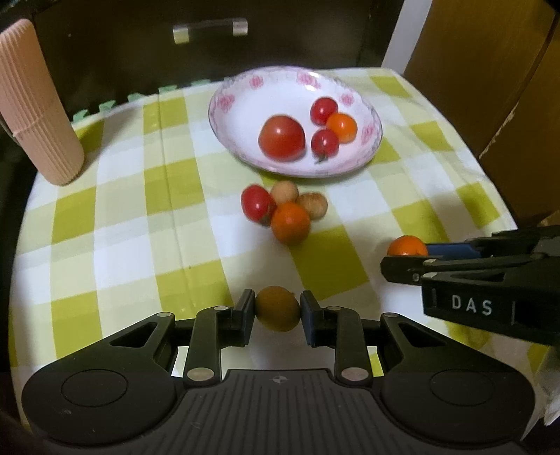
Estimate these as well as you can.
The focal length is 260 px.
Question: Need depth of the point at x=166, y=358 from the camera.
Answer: Measured from the camera, the point at x=166, y=358 is 7.6 cm away.

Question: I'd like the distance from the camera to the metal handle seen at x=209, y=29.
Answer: The metal handle seen at x=209, y=29 is at a depth of 23.4 cm.

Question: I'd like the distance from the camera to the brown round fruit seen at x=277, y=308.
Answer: The brown round fruit seen at x=277, y=308 has a depth from the camera of 13.8 cm.

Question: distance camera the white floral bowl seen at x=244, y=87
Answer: The white floral bowl seen at x=244, y=87 is at a depth of 27.7 cm.

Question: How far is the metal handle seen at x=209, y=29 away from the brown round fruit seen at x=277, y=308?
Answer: A straight line from the metal handle seen at x=209, y=29 to the brown round fruit seen at x=277, y=308 would be 31.5 cm long.

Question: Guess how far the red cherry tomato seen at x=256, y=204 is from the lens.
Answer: The camera sees the red cherry tomato seen at x=256, y=204 at a depth of 21.1 cm.

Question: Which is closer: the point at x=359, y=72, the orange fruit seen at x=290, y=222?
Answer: Of the point at x=359, y=72 and the orange fruit seen at x=290, y=222, nearest the camera position is the orange fruit seen at x=290, y=222.

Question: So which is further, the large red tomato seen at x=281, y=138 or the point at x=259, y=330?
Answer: Ranking the large red tomato seen at x=281, y=138 and the point at x=259, y=330 by depth, the farther comes out as the large red tomato seen at x=281, y=138.

